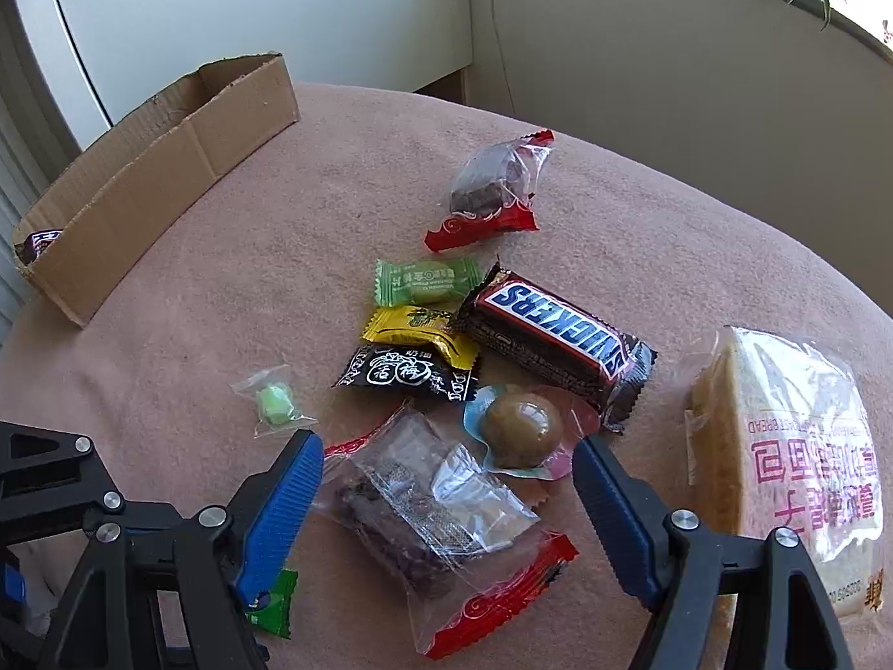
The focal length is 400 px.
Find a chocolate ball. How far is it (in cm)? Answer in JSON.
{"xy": [522, 426], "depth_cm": 11.7}
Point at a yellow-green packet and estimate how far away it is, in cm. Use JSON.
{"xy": [429, 281], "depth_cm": 16.7}
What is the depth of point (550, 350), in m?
0.130
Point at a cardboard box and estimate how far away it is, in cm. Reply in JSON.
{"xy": [152, 165], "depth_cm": 18.5}
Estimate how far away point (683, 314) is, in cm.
15.2
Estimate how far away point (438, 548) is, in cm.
9.1
